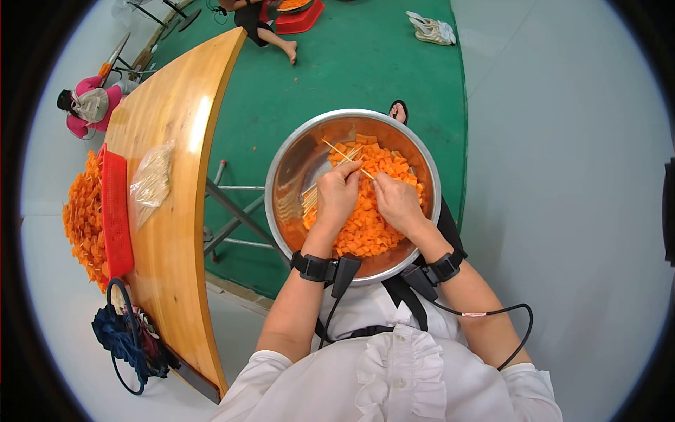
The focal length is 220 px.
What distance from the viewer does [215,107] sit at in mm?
251

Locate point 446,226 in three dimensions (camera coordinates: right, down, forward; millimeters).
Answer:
(207, 29, 442)

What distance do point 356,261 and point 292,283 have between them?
10.0 centimetres

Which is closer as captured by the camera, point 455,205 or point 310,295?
point 310,295

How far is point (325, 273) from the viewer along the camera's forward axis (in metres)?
0.312

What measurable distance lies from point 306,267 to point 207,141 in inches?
9.33

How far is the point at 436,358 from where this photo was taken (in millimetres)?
165

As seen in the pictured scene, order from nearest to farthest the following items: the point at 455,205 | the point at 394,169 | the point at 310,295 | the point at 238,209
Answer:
the point at 310,295 → the point at 394,169 → the point at 238,209 → the point at 455,205

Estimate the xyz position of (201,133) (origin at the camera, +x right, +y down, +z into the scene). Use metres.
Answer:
(-0.221, -0.116, 0.246)

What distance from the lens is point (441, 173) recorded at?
0.933m

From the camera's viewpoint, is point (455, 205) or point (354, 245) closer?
point (354, 245)

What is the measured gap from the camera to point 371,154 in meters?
0.408

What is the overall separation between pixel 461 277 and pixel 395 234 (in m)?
0.150

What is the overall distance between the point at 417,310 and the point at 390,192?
0.204 m

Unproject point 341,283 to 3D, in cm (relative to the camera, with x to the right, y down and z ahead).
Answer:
(-1.5, 10.8, 31.8)

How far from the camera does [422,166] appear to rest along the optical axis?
1.210 ft

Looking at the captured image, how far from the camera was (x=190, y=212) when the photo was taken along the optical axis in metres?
0.245

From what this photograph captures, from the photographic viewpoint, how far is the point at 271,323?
0.277 m

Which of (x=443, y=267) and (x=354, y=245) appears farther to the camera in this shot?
(x=354, y=245)

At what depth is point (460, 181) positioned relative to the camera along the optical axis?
90.6 cm

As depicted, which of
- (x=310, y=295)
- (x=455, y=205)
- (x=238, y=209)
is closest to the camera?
(x=310, y=295)

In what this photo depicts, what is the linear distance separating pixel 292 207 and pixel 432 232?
0.251 metres

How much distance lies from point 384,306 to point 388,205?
0.169 metres
